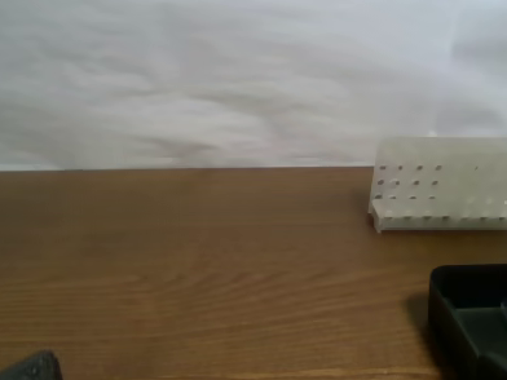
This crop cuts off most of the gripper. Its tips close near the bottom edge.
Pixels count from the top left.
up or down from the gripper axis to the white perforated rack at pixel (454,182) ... down
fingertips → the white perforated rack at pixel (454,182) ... 42 centimeters
